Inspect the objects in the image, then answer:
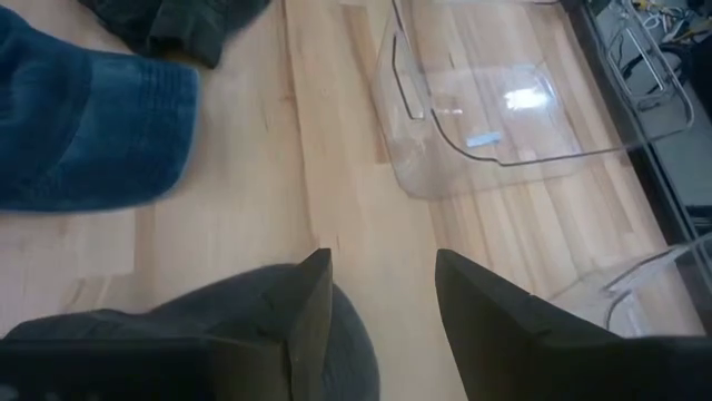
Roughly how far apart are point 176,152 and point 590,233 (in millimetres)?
406

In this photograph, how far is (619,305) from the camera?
1.174ft

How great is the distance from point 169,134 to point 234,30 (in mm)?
147

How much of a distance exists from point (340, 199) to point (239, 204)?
88 mm

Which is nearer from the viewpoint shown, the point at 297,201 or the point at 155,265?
the point at 155,265

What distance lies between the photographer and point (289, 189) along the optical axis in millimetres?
321

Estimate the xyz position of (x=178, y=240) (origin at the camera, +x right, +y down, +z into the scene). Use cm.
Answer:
(-13.9, 3.0, 28.6)

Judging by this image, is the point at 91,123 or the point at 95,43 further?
the point at 95,43

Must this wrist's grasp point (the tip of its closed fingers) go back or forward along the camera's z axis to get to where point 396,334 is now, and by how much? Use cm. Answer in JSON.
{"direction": "forward", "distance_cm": 19.1}

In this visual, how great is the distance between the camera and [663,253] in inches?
15.40

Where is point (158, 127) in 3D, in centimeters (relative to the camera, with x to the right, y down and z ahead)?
(-14.7, -5.6, 27.1)

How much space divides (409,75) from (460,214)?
0.162 meters

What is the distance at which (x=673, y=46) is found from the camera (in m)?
1.752

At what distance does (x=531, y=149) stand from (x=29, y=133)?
442 mm

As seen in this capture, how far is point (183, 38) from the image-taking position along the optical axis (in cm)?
30.4

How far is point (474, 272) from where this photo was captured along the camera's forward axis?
0.290 ft

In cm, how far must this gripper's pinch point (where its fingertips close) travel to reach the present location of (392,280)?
21.3

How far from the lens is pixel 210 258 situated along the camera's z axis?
0.287 metres

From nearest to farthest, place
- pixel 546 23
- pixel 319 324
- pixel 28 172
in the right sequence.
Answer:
pixel 319 324 < pixel 28 172 < pixel 546 23

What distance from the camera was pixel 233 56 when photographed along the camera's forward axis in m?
0.353

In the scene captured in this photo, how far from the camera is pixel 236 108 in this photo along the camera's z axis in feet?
1.100

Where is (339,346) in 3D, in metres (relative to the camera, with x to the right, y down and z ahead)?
(-0.009, 0.100, 0.250)

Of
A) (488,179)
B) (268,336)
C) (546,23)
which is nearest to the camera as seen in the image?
(268,336)

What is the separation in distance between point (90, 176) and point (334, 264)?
195 millimetres

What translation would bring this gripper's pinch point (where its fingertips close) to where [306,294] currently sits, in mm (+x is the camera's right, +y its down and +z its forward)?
(-20, 0, -36)

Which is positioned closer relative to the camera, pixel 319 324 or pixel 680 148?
pixel 319 324

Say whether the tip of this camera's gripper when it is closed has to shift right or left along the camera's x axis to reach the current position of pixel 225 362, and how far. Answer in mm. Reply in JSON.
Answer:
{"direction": "left", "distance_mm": 23}
